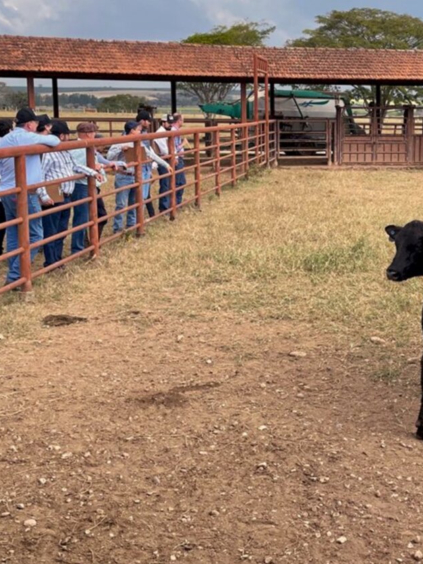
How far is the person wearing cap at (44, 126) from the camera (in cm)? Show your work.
Endpoints: (43, 114), (43, 135)
Physical span ≈ 21.4 cm
Span in the image = 135 − 114 = 21 px
Focal length ≈ 740 px
Distance from the camera = focal length × physical span / span in the image = 740 × 21.4 / 21 = 754.1 cm
